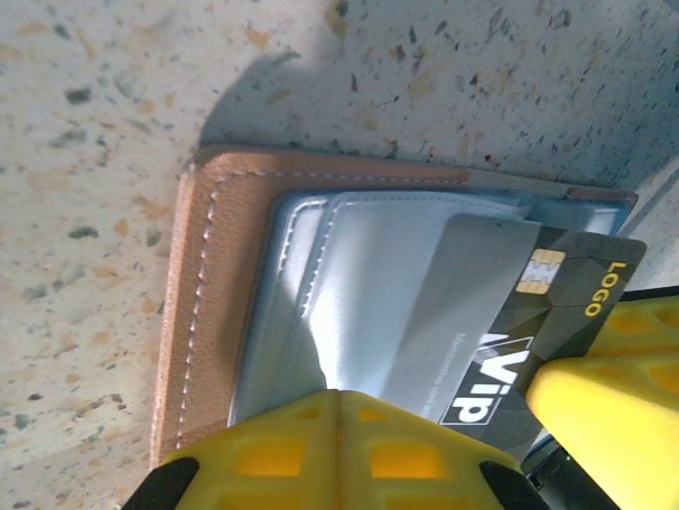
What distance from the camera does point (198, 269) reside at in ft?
0.199

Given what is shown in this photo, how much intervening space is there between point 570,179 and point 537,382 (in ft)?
0.190

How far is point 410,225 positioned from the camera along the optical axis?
0.081 m

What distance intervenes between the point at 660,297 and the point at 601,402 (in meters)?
0.049

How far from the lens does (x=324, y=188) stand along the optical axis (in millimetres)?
67

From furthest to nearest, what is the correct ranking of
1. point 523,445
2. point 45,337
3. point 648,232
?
point 648,232 > point 523,445 > point 45,337

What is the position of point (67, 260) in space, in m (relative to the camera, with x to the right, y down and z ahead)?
(-0.033, 0.001, 0.051)

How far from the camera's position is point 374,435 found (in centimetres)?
7.0

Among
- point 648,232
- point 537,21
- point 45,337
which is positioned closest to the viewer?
point 45,337

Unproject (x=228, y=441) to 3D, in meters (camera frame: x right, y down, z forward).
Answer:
(-0.017, 0.029, 0.068)

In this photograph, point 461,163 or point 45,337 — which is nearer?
point 45,337

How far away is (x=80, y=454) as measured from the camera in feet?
0.224

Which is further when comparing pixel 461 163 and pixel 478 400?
pixel 478 400

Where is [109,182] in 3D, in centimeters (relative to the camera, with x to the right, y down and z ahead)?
(-2.7, -0.8, 4.9)

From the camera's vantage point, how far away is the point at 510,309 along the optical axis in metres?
0.102

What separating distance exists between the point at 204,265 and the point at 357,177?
27 millimetres

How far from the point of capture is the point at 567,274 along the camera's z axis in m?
0.100

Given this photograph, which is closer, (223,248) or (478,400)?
(223,248)

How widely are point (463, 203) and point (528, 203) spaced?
2.3 cm

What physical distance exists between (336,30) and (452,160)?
39mm

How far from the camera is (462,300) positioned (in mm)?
97

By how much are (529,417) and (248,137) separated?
11.5cm

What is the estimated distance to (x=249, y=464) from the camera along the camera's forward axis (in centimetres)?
7.0
